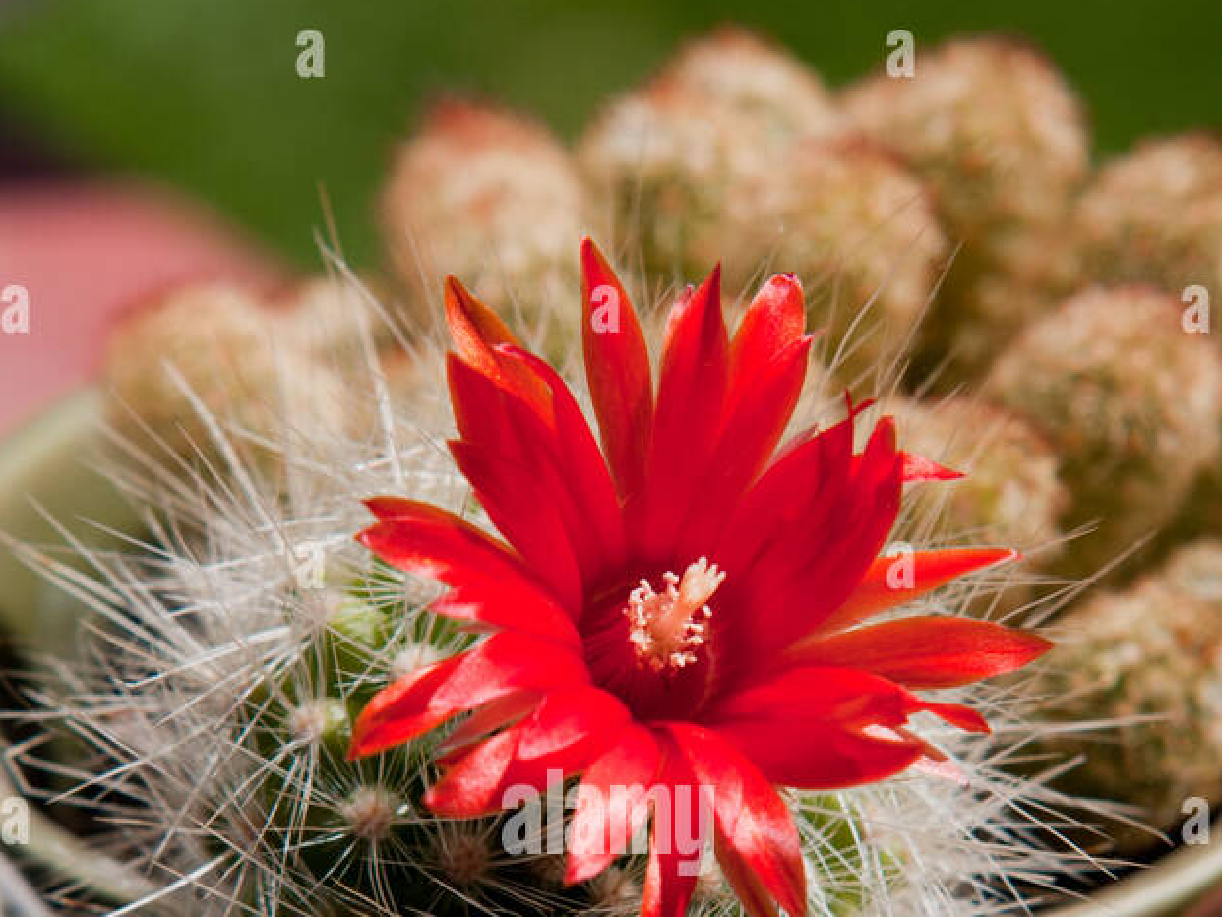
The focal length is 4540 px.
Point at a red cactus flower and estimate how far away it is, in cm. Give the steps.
Location: (673, 599)
Endpoints: (455, 282), (799, 916)
Apparent span = sqrt((799 - 455)^2 + (916 - 282)^2) = 721 px
Physical span ≈ 4.3 cm
Distance = focal length * physical span / apparent span = 4540 * 4.3 / 721 = 27.1 cm
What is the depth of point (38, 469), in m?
0.33
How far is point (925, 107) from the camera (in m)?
0.32
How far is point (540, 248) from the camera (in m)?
0.31
